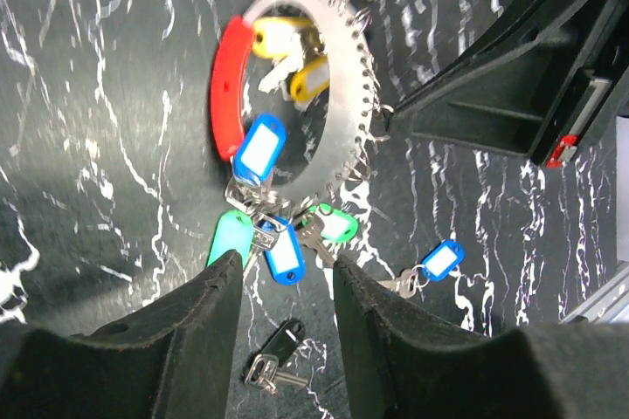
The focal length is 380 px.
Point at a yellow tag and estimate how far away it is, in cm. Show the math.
Location: (310, 82)
Opposite edges: (291, 95), (329, 67)
Apparent size = √((329 - 291)² + (95 - 67)²) = 47 px
True size ≈ 2.9 cm
Depth = focal length × true size / apparent size = 380 × 2.9 / 47 = 23.4 cm
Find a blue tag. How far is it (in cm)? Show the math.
Location: (261, 147)
Opposite edges: (243, 141), (277, 157)
Apparent size = √((277 - 243)² + (157 - 141)²) = 38 px
True size ≈ 2.3 cm
Depth = focal length × true size / apparent size = 380 × 2.3 / 38 = 23.0 cm
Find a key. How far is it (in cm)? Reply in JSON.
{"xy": [264, 377], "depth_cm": 24.7}
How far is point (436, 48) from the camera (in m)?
0.319
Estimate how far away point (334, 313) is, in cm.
28.3
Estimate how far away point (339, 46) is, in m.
0.220
